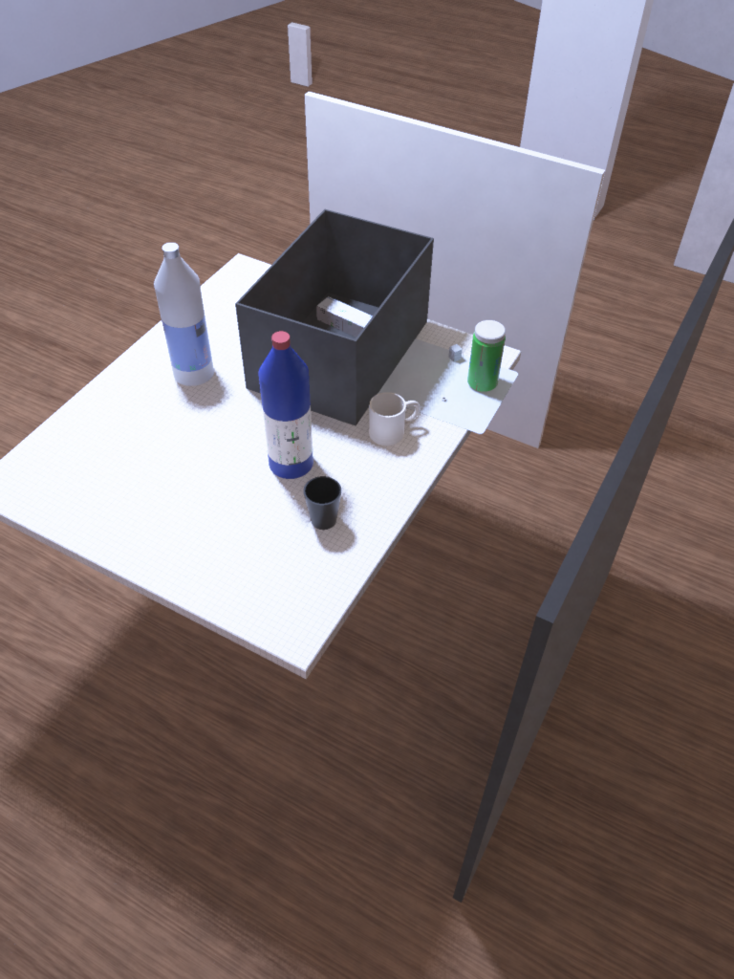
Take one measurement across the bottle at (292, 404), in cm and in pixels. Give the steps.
Actual size: about 8.5 cm
Endpoints: (262, 406), (310, 404)
Size in the image = sqrt((310 - 262)^2 + (406 - 404)^2) = 48 px
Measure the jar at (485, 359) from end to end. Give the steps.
Actual size: about 14.9 cm
Endpoints: (480, 390), (492, 320)
Size in the image = sqrt((492 - 480)^2 + (390 - 320)^2) = 71 px
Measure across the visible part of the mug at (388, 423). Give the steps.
Actual size: about 10.3 cm
Endpoints: (381, 443), (399, 395)
Size in the image = sqrt((399 - 381)^2 + (443 - 395)^2) = 51 px
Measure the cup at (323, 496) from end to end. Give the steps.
Actual size: about 9.6 cm
Endpoints: (318, 476), (331, 527)
Size in the image = sqrt((331 - 318)^2 + (527 - 476)^2) = 53 px
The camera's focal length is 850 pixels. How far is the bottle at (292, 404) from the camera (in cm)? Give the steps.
Depth = focal length * actual size / size in the image = 850 * 8.5 / 48 = 150.5 cm
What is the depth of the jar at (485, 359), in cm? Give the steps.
Depth = focal length * actual size / size in the image = 850 * 14.9 / 71 = 178.4 cm
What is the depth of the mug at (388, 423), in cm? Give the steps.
Depth = focal length * actual size / size in the image = 850 * 10.3 / 51 = 171.7 cm
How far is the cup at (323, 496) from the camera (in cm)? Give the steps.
Depth = focal length * actual size / size in the image = 850 * 9.6 / 53 = 154.0 cm
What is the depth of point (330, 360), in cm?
163.6
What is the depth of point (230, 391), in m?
1.800
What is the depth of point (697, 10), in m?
4.239
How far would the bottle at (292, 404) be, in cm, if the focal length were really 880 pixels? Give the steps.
Depth = focal length * actual size / size in the image = 880 * 8.5 / 48 = 155.8 cm
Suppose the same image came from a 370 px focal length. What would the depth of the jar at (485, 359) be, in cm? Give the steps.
Depth = focal length * actual size / size in the image = 370 * 14.9 / 71 = 77.6 cm
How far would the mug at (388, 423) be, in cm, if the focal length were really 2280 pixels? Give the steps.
Depth = focal length * actual size / size in the image = 2280 * 10.3 / 51 = 460.5 cm
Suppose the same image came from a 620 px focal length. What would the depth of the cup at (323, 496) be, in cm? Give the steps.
Depth = focal length * actual size / size in the image = 620 * 9.6 / 53 = 112.3 cm
